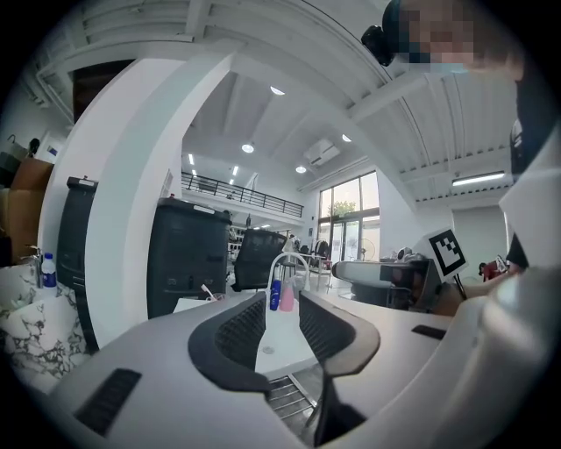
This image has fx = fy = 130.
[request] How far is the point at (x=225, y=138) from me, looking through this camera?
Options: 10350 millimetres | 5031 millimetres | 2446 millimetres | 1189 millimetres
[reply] 5031 millimetres
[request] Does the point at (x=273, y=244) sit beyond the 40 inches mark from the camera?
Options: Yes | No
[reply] Yes
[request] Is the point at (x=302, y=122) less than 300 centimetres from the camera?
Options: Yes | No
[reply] No
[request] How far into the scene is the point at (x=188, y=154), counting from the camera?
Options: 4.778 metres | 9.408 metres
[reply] 4.778 metres
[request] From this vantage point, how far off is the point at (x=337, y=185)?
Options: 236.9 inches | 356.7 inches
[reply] 236.9 inches
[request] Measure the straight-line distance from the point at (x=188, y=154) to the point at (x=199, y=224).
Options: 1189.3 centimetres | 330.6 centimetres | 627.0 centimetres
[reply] 627.0 centimetres
